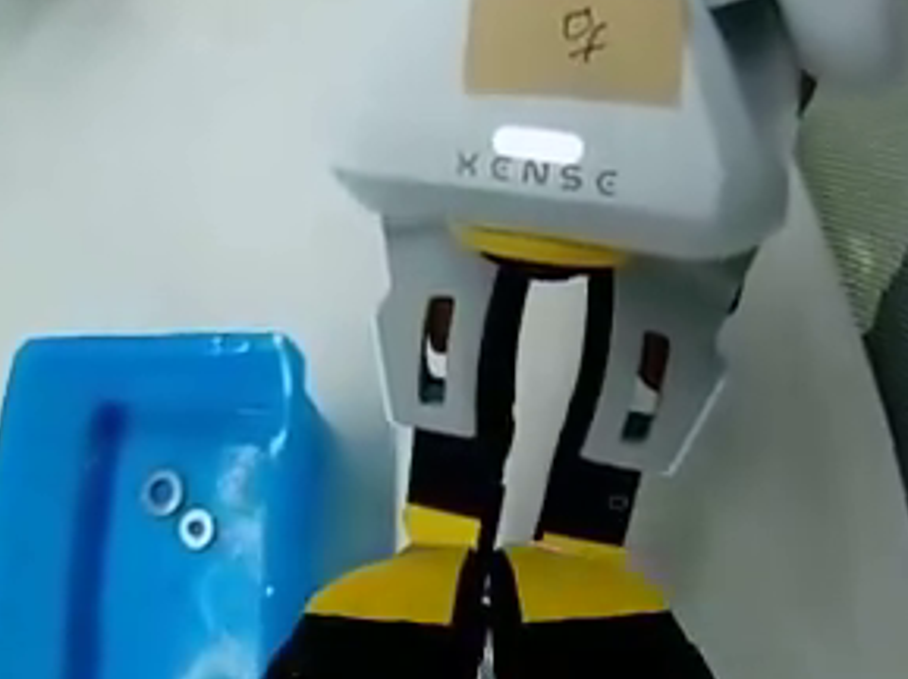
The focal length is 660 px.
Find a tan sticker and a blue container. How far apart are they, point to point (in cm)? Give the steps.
Tan sticker: pixel (548, 39), depth ≈ 7.3 cm
Blue container: pixel (108, 623), depth ≈ 19.4 cm
Gap across the image ≈ 22.4 cm
Depth gap = 19.4 - 7.3 = 12.1 cm
Total distance = sqrt(gap across the image^2 + depth gap^2) = sqrt(22.4^2 + 12.1^2) = 25.5 cm
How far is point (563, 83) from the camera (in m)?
0.073
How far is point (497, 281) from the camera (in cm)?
14.7
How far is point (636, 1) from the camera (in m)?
0.071
